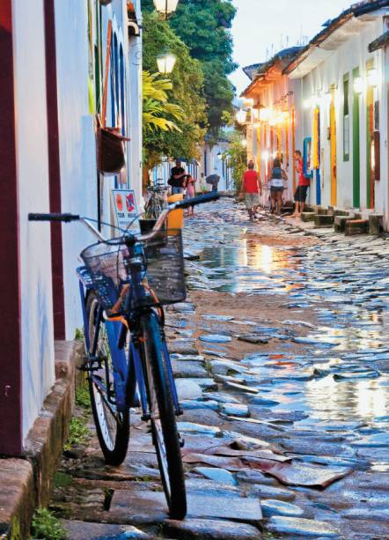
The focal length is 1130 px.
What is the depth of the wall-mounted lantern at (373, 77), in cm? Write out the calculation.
Edge pixels: (371, 68), (373, 87)
True size ~ 35.5 cm
Apparent size = sqrt((373 - 371)**2 + (87 - 68)**2) = 19 px
Distance = focal length * true size / apparent size = 1130 * 35.5 / 19 = 2111.3 cm
